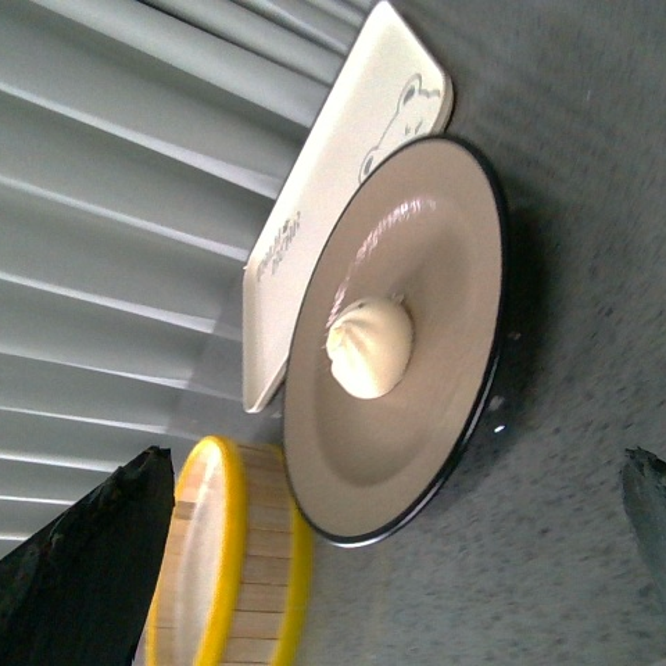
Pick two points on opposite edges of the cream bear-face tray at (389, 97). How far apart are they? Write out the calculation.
Physical span: about 37.6 cm
Edges: (244, 395), (420, 44)
Span in pixels = sqrt((420 - 244)^2 + (395 - 44)^2) = 393 px
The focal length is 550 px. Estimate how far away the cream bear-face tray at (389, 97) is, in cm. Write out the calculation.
Depth = focal length * physical span / span in pixels = 550 * 37.6 / 393 = 52.6 cm
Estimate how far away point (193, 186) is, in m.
0.771
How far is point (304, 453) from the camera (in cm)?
34.7
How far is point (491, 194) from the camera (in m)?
0.234
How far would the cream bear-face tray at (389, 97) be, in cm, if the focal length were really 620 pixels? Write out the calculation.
Depth = focal length * physical span / span in pixels = 620 * 37.6 / 393 = 59.3 cm
